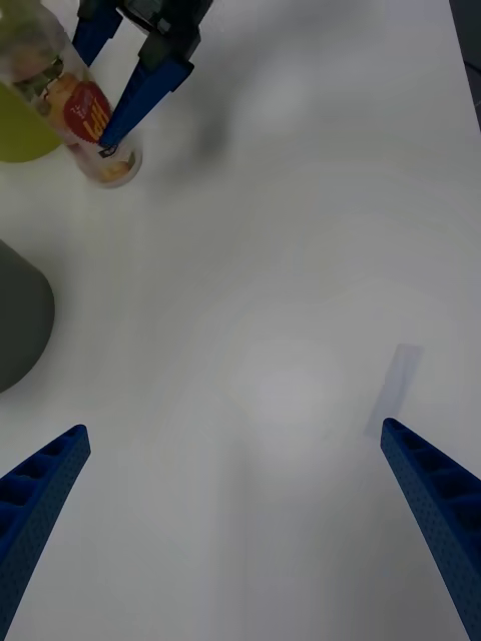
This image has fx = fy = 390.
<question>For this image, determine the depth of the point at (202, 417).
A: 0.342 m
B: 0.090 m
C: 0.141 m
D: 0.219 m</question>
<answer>A: 0.342 m</answer>
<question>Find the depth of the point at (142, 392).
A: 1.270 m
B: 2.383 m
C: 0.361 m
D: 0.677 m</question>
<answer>C: 0.361 m</answer>
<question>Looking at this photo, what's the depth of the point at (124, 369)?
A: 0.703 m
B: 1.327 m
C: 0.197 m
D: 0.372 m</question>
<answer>D: 0.372 m</answer>
